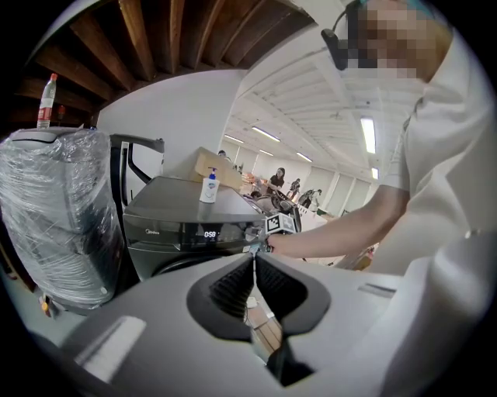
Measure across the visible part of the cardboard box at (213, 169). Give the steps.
Actual span ≈ 55.6 cm
Edges: (194, 163), (242, 178)
Span in pixels = √((242 − 194)² + (178 − 163)²) = 50 px
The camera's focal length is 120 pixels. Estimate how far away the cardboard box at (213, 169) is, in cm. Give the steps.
Distance from the camera = focal length × actual span ÷ span in pixels = 120 × 55.6 ÷ 50 = 133.4 cm
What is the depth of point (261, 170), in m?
5.505
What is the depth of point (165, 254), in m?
0.343
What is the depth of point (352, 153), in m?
2.858
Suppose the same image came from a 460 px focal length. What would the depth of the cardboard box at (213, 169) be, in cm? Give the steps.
Distance from the camera = focal length × actual span ÷ span in pixels = 460 × 55.6 ÷ 50 = 511.5 cm
